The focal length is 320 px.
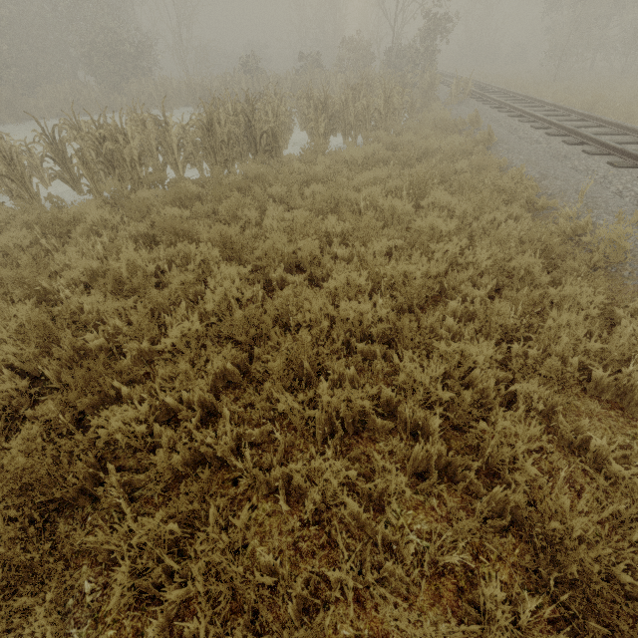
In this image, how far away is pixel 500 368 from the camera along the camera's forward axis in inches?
141

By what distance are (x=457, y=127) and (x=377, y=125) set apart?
2953 mm

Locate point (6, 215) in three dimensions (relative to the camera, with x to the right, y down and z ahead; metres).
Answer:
(-6.46, -2.13, 6.59)

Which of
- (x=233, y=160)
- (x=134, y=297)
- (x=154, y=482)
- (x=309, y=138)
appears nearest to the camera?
(x=154, y=482)

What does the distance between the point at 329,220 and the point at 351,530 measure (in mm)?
4746

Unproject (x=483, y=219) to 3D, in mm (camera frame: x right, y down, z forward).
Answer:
(2972, -1787, 5746)

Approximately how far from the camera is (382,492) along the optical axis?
104 inches

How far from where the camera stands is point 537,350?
11.7 ft

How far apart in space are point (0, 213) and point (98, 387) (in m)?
6.62

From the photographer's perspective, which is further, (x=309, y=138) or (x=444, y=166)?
(x=309, y=138)

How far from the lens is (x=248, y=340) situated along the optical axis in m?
3.69

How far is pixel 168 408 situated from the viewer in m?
3.29

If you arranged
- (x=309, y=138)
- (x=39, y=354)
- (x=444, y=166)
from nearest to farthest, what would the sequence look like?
(x=39, y=354), (x=444, y=166), (x=309, y=138)

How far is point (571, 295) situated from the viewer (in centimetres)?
394

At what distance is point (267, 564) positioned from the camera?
2.22 meters

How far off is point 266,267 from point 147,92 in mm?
23003

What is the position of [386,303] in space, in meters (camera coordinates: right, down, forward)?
(0.87, -0.20, 4.14)

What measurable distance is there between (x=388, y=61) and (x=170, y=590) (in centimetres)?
2861

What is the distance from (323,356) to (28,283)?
4684mm

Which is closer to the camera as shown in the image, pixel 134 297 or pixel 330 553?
pixel 330 553

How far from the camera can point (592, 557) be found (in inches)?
75.0

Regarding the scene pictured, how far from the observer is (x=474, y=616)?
6.68 feet

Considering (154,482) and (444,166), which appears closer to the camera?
(154,482)
